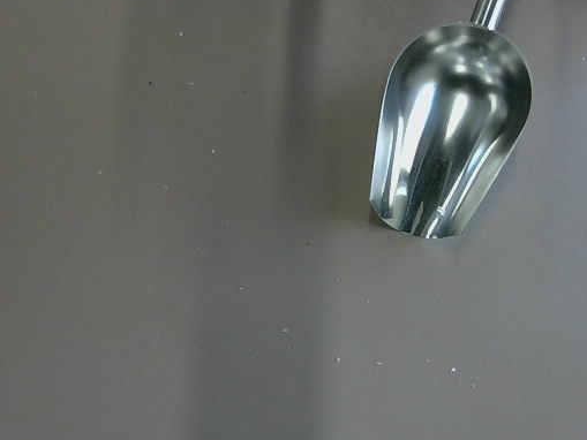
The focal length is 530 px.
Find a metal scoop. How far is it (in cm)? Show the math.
Location: (457, 93)
Edge pixels: (395, 62), (530, 85)
Span in the image = sqrt((530 - 395)**2 + (85 - 62)**2) = 137 px
Physical span ~ 9.4 cm
Depth = focal length * physical span / span in the image = 530 * 9.4 / 137 = 36.4 cm
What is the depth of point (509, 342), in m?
0.38
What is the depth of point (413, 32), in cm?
40.6
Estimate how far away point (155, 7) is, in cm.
40.7
